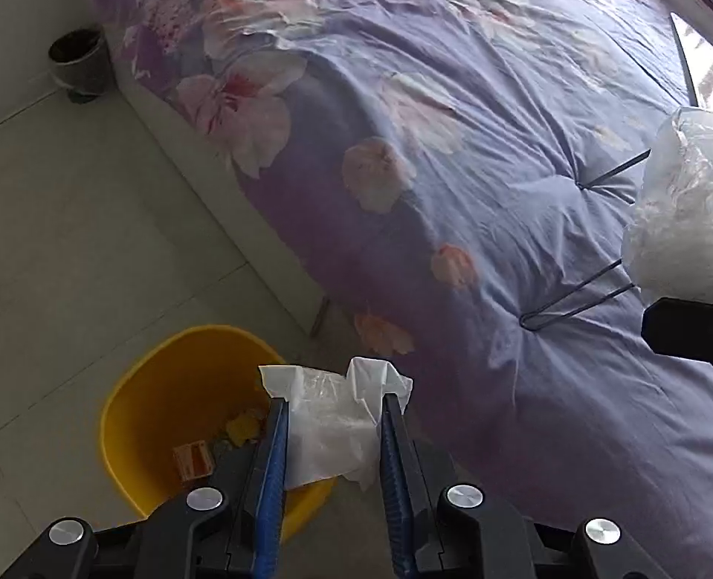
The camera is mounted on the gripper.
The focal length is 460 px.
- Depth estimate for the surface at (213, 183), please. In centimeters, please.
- 81.6 cm
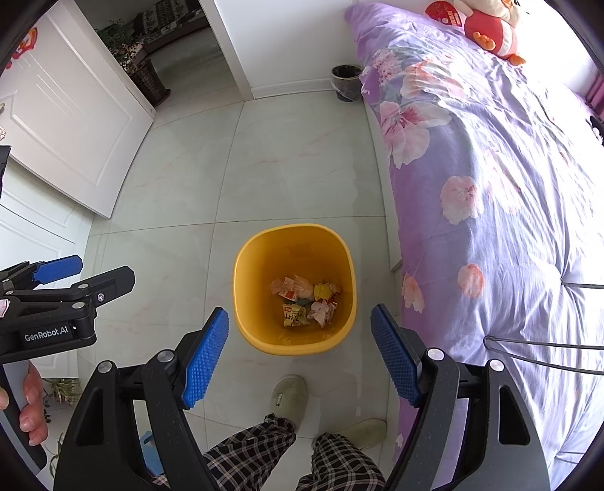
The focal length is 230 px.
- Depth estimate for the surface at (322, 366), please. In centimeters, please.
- 66.8 cm
